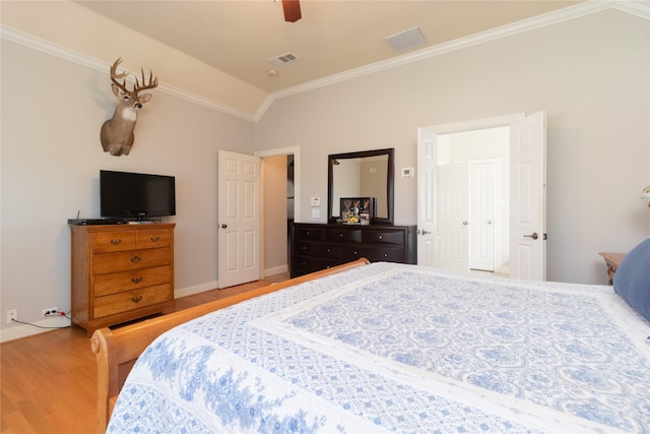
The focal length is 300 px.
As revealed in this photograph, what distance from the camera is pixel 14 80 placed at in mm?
2695

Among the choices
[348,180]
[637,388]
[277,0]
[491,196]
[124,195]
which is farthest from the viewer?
[491,196]

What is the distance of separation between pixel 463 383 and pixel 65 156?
12.7 feet

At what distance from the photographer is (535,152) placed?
105 inches

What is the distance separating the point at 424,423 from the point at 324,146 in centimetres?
403

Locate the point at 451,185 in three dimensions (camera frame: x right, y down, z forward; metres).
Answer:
(2.28, -0.57, 5.36)

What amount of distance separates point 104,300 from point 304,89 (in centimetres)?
364

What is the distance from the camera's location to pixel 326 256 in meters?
3.86

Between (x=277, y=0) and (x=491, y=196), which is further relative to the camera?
(x=491, y=196)

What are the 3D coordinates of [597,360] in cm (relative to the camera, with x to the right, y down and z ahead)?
(71, 37, 77)

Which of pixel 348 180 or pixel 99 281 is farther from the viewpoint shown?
pixel 348 180

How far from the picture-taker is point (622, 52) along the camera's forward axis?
2596 mm

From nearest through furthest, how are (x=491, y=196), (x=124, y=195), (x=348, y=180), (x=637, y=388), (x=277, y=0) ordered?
(x=637, y=388)
(x=277, y=0)
(x=124, y=195)
(x=348, y=180)
(x=491, y=196)

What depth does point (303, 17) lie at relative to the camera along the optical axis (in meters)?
2.85

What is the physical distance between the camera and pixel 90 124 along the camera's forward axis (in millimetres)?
3170

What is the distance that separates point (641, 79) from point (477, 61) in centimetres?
135

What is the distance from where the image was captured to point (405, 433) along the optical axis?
0.52 meters

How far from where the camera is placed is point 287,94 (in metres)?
4.64

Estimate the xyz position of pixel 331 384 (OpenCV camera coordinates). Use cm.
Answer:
(1, 37, 66)

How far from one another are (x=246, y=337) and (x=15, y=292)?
321 cm

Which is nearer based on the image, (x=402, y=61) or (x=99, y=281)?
(x=99, y=281)

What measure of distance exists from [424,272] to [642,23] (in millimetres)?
2950

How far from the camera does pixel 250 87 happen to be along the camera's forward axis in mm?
4469
